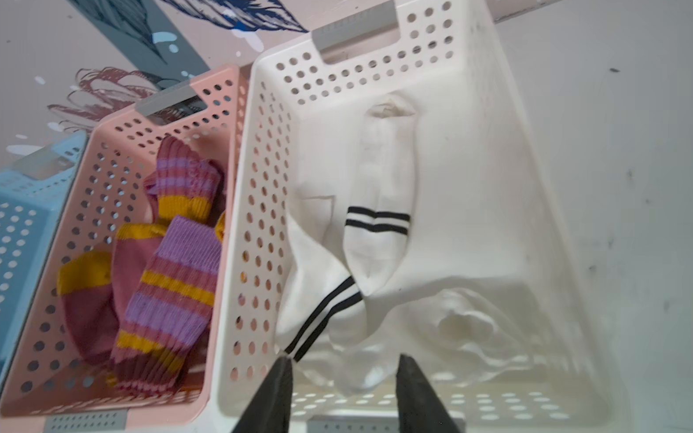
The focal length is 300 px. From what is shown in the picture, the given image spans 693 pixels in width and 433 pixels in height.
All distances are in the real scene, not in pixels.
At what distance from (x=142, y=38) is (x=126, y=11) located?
0.029 meters

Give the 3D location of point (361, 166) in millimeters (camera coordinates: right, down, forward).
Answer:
(14, -44, 279)

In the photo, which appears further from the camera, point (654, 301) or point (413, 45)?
point (413, 45)

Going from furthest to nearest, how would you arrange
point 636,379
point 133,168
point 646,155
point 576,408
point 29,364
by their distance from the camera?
point 133,168 → point 29,364 → point 646,155 → point 636,379 → point 576,408

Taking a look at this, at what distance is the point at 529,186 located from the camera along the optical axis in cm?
18.3

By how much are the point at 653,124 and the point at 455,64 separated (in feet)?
0.532

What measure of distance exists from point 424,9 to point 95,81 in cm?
42.7

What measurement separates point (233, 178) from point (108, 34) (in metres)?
0.272

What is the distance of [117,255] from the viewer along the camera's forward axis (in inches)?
11.15

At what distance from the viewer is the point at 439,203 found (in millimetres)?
261

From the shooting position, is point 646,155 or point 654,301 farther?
point 646,155

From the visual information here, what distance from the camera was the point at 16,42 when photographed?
1.089 ft

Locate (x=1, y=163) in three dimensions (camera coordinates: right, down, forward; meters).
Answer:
(-0.597, -0.087, 0.494)

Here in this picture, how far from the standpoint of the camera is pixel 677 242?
0.203 m

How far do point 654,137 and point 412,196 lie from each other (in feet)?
0.607

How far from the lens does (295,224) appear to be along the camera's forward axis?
25.6 cm

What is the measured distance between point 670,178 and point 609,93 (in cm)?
7.9

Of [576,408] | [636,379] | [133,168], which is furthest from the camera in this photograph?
[133,168]

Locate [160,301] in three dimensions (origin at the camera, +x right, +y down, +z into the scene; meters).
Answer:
(-0.168, 0.071, 0.267)

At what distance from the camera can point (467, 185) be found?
25.9 cm

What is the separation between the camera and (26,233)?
1.403 feet

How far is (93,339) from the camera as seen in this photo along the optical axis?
295 mm
